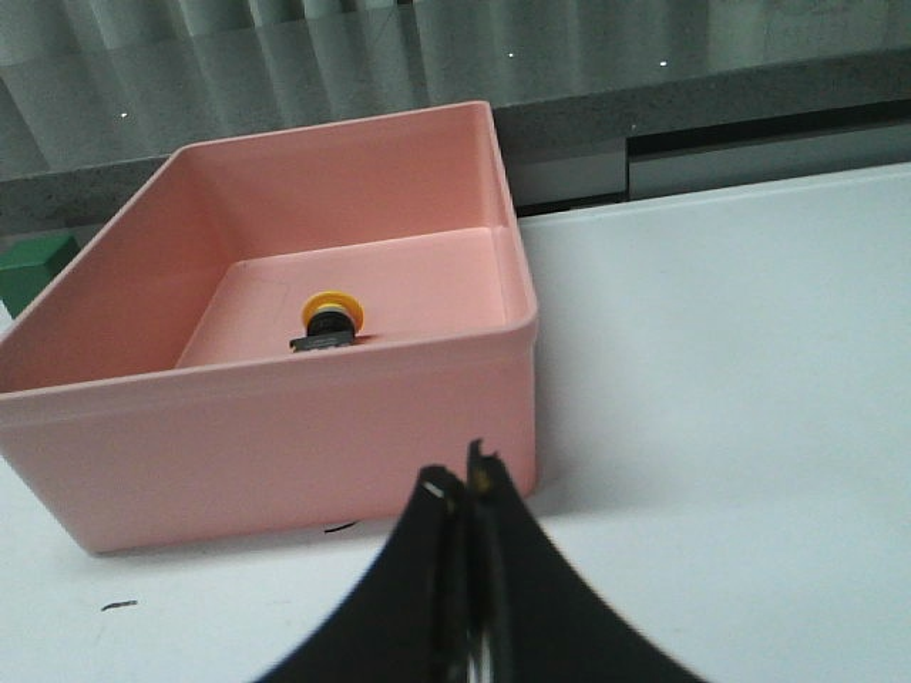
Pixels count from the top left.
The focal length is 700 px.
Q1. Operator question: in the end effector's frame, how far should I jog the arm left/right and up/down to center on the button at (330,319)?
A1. 78mm left and 74mm down

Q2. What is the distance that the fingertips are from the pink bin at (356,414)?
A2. 174mm

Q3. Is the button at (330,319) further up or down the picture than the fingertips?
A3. up

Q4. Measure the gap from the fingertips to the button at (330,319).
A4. 317mm

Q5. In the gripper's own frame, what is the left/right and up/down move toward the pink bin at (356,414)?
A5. 43mm left and 64mm down

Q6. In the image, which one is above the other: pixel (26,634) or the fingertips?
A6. the fingertips

